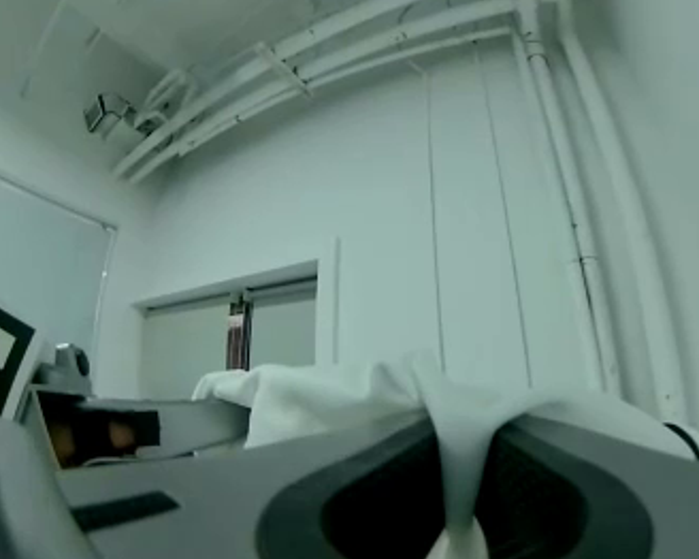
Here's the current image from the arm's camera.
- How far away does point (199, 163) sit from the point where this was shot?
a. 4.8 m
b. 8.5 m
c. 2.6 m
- c
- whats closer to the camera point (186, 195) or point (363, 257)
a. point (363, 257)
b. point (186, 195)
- a
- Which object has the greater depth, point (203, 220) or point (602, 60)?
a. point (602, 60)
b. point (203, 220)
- b
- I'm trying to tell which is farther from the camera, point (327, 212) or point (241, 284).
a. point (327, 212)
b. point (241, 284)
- b
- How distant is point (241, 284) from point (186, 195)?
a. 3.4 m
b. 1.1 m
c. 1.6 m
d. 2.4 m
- b
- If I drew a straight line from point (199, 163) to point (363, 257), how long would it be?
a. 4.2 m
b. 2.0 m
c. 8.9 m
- b
